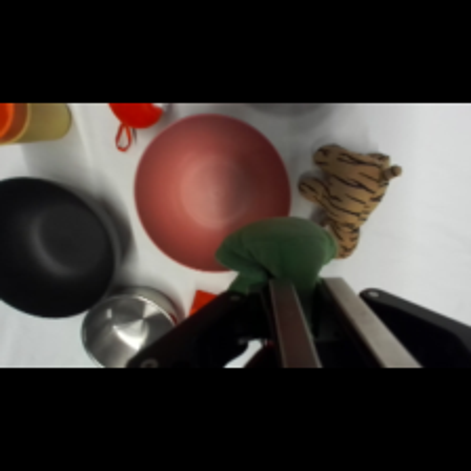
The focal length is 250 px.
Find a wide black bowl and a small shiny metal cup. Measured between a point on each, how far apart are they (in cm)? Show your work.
Wide black bowl: pixel (51, 247), depth ≈ 36.0 cm
Small shiny metal cup: pixel (129, 326), depth ≈ 39.5 cm
Gap across the image ≈ 15.8 cm
Depth gap = 39.5 − 36.0 = 3.5 cm
Straight-line distance = √(gap across the image² + depth gap²) = √(15.8² + 3.5²) = 16.2 cm
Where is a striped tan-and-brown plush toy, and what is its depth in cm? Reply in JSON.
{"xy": [347, 190], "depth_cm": 27.6}
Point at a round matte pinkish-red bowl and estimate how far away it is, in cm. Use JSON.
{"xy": [209, 190], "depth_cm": 33.7}
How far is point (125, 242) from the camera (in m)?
0.361
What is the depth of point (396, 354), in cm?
7.0
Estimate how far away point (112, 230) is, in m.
0.305
